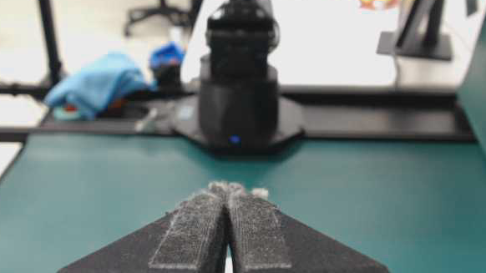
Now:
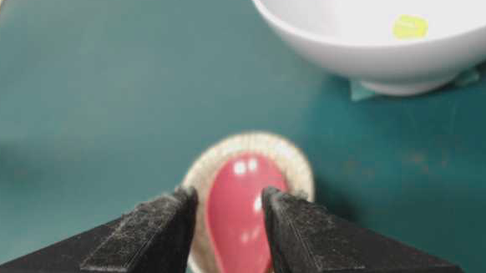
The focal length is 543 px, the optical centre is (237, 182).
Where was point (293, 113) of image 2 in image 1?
out of view
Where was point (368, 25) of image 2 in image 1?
out of view
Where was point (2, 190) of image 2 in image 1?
out of view
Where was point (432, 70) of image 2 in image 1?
out of view
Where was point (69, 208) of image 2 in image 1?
out of view
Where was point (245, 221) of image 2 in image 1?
out of view
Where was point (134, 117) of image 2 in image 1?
out of view
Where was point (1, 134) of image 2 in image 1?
out of view
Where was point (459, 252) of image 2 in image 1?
out of view
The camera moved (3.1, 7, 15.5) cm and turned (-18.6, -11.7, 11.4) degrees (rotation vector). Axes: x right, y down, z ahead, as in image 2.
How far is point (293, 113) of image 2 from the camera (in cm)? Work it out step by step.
Match in image 1: out of view, so can't triangulate
Estimated depth ≈ 30.5 cm
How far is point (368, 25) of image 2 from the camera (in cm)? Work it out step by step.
Match in image 1: out of view, so can't triangulate
Estimated depth ≈ 31.3 cm
